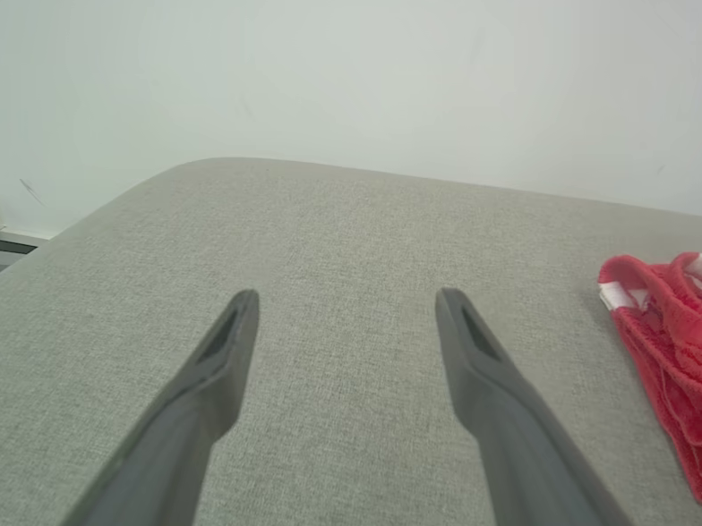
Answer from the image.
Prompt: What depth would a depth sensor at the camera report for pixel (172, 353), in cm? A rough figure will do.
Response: 24 cm

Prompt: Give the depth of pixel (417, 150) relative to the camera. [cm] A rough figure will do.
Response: 65 cm

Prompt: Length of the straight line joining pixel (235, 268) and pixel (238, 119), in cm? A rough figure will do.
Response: 44 cm

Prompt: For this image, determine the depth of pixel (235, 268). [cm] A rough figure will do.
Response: 30 cm

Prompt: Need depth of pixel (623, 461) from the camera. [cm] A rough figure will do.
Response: 19 cm

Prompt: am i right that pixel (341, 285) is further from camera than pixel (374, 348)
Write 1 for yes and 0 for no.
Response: 1

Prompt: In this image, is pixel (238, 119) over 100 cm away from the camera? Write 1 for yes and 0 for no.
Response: 0

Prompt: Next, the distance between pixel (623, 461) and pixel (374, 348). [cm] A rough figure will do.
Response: 13 cm

